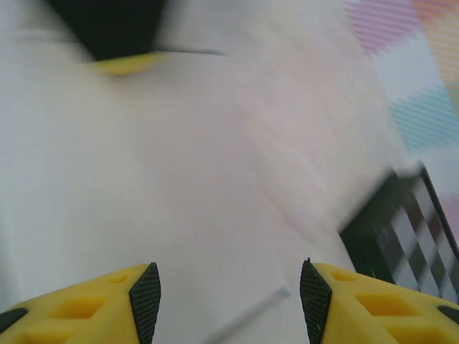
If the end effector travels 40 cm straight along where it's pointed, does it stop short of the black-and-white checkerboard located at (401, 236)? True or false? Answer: false
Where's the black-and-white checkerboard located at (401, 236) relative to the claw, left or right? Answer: right
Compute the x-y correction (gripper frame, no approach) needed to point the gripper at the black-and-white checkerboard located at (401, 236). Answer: right 19.4 cm, down 12.9 cm
